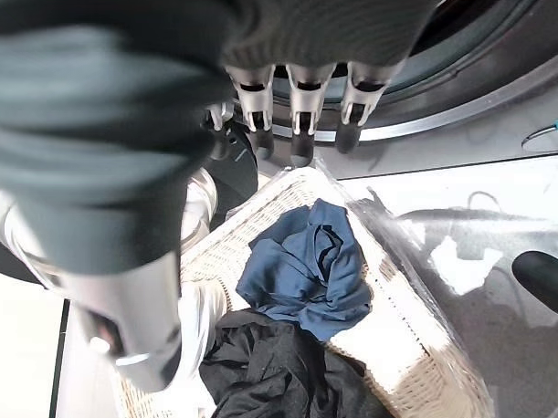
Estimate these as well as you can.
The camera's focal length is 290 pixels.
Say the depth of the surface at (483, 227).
601 mm
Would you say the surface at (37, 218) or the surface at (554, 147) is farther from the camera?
the surface at (554, 147)
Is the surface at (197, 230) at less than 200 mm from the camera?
no
